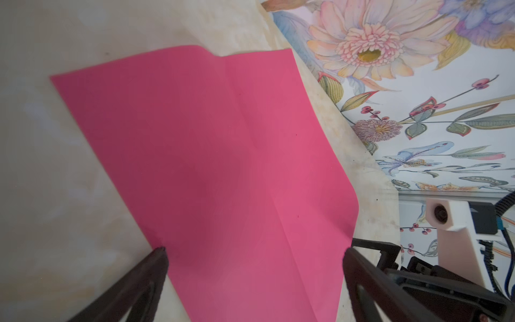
In which direction and by how much should the end effector translate sideways to align with the pink sheet located at x=201, y=128? Report lengths in m. left 0.035
What distance along the pointing axis separates the jaws from the pink sheet located at x=201, y=128? Report lengths in m. 0.051
Find how much the pink sheet located at x=201, y=128 is above or below the end effector axis, per the wrist camera. Report lengths in m. up 0.050
